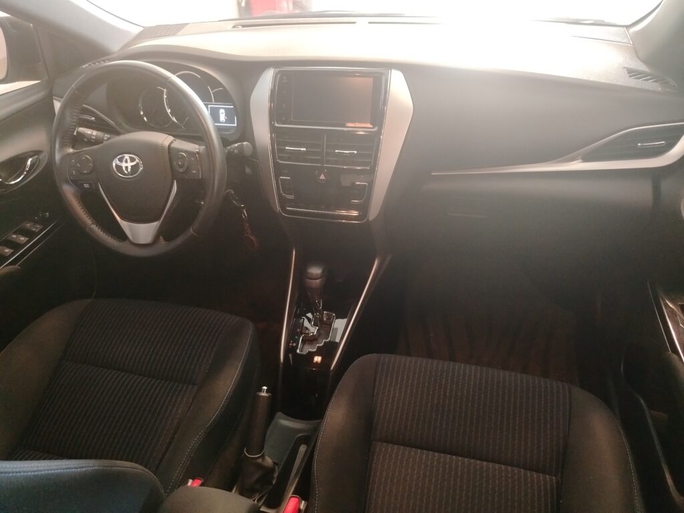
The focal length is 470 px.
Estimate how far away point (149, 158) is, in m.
0.90
